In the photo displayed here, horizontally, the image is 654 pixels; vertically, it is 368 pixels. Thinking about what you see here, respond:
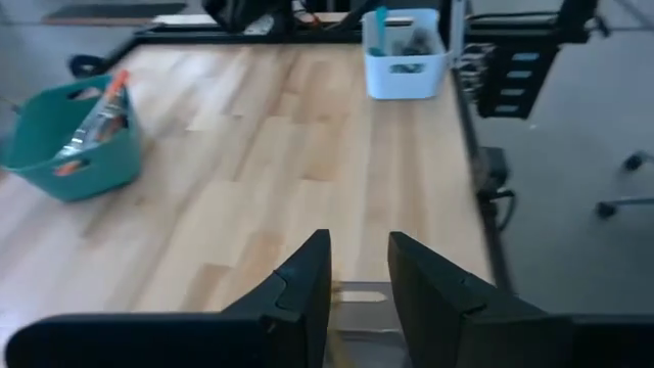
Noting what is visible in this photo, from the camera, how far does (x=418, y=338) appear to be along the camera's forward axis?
0.081 metres

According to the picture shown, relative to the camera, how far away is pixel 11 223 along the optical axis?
438 mm

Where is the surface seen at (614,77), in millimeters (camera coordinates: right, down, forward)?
(1793, -693, 2061)

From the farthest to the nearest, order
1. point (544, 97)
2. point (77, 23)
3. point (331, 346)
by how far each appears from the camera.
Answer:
point (77, 23) → point (544, 97) → point (331, 346)

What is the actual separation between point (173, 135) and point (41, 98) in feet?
0.653

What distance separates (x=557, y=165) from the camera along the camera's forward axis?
5.212 feet

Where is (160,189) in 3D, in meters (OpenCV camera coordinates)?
(-0.238, 0.003, 0.464)

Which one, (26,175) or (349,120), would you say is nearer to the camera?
(26,175)

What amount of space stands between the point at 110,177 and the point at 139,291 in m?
0.179

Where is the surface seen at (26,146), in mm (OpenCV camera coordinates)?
(-421, -56, 454)

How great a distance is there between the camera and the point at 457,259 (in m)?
0.363

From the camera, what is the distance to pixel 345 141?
1.673ft

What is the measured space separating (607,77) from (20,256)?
281.4cm

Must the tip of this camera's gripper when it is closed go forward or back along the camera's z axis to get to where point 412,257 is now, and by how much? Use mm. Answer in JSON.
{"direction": "back", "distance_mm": 25}

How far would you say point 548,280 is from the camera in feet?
3.907

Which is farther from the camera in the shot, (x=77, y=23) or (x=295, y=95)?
(x=77, y=23)

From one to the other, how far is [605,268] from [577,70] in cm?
153.5

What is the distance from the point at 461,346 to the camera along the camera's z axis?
0.060 metres

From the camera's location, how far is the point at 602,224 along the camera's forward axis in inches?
53.20

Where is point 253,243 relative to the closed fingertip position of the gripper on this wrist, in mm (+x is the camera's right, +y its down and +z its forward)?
(-100, 48, 284)

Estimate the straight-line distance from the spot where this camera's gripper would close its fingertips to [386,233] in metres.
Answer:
0.290

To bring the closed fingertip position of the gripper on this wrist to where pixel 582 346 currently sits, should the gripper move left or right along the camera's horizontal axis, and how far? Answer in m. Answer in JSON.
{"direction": "right", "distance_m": 0.017}

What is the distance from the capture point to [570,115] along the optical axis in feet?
6.030

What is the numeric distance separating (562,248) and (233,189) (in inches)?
53.34

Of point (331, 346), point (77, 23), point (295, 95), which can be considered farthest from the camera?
point (77, 23)

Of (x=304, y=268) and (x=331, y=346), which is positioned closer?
(x=304, y=268)

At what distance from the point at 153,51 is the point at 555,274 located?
1.467 meters
